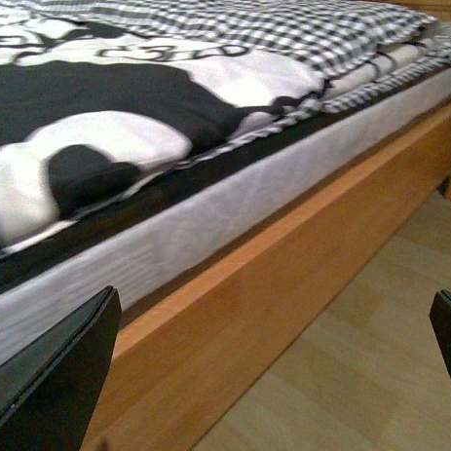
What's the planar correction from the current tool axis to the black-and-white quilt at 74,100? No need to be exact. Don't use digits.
left fourteen centimetres, up zero centimetres

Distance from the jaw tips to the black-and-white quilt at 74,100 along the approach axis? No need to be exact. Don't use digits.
twenty-three centimetres

